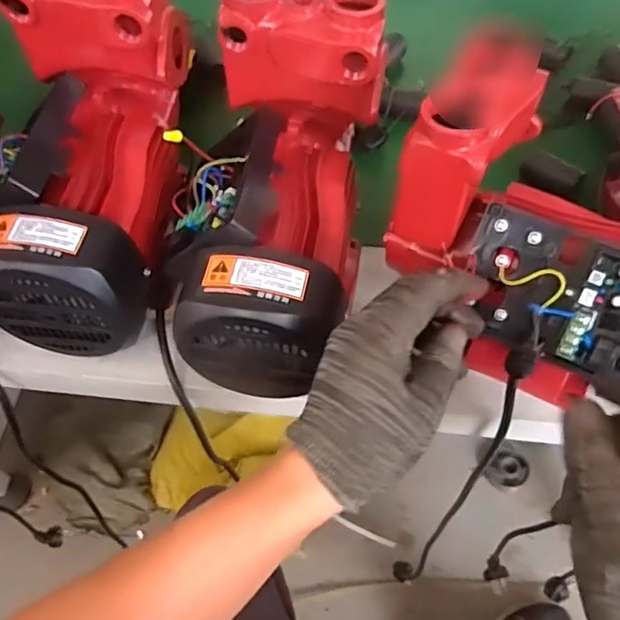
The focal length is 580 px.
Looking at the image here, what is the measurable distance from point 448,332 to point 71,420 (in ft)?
3.242

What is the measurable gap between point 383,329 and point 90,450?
987 millimetres

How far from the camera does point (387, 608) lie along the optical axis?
1027 mm

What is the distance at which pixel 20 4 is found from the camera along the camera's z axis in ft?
1.471

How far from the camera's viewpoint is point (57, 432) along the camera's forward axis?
1140 millimetres

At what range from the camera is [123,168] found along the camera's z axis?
461mm

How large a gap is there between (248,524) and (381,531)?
891 mm

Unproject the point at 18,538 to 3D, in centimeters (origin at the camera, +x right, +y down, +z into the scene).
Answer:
(-62.0, 48.9, 122.7)

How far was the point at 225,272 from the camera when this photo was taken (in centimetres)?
38.6

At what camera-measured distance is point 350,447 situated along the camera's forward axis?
0.301m

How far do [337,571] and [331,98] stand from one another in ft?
3.004

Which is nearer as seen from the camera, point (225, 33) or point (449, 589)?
point (225, 33)

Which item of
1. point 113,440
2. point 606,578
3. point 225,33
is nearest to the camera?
point 606,578

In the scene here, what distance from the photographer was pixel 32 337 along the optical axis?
459 millimetres

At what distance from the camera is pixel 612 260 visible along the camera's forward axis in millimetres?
372

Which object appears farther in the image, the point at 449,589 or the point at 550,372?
the point at 449,589

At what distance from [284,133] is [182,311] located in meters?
0.166

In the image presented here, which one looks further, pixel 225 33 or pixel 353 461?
pixel 225 33

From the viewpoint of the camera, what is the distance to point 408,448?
30.7 cm

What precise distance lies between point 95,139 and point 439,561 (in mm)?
943

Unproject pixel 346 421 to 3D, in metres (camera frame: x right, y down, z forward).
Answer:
(0.020, 0.060, 0.303)

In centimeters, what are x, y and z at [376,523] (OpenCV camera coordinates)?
(13.3, 42.7, 112.5)

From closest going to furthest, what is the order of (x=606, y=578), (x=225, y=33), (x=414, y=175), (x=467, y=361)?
(x=606, y=578) < (x=414, y=175) < (x=225, y=33) < (x=467, y=361)
